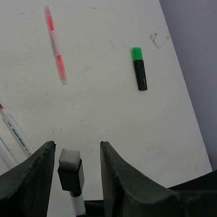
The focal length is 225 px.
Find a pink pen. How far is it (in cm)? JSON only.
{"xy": [56, 44], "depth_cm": 41.3}
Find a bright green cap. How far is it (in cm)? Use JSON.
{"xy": [137, 53], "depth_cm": 53.6}
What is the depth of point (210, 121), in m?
0.676
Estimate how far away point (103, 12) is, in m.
0.516
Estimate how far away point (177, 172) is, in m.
0.550
